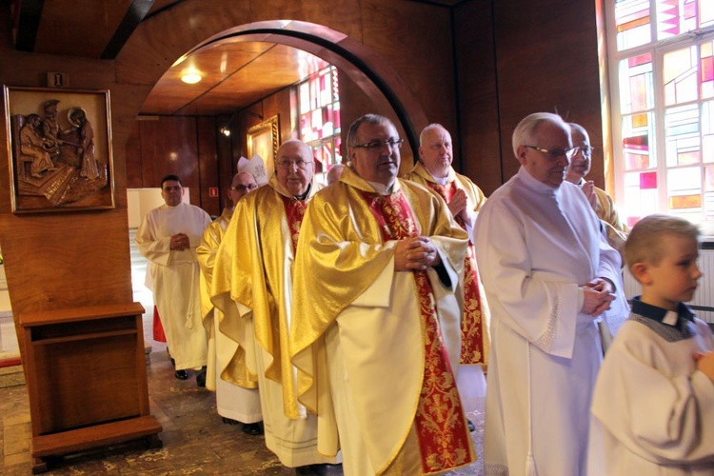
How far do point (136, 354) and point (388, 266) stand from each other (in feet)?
7.21

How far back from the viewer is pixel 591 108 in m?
5.29

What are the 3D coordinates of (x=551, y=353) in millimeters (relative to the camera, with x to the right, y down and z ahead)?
(744, 442, 2494)

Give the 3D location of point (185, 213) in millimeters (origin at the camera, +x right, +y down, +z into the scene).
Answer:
(-1683, -238, 6395)

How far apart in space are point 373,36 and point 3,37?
2874 mm

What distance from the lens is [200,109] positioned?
13742 millimetres

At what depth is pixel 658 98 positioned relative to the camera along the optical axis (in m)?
5.21

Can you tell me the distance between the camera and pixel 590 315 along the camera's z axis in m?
2.52

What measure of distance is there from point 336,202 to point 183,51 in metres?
2.27

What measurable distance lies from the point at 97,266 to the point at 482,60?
3880mm

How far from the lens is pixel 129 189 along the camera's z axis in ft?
44.8

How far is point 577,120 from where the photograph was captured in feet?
17.7

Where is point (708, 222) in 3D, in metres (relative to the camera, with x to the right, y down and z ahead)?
(2.71, -0.12, 5.04)

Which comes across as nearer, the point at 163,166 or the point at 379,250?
the point at 379,250

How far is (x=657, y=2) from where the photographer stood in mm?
5172

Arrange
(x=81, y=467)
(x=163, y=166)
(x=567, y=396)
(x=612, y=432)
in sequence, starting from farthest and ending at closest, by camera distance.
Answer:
(x=163, y=166)
(x=81, y=467)
(x=567, y=396)
(x=612, y=432)

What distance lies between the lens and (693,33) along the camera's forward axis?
4.93 metres

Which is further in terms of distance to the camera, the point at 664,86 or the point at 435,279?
the point at 664,86

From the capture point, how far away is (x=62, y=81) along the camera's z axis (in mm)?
4035

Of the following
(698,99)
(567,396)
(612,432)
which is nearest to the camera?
(612,432)

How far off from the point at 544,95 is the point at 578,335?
352 cm

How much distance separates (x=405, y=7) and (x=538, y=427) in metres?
4.32
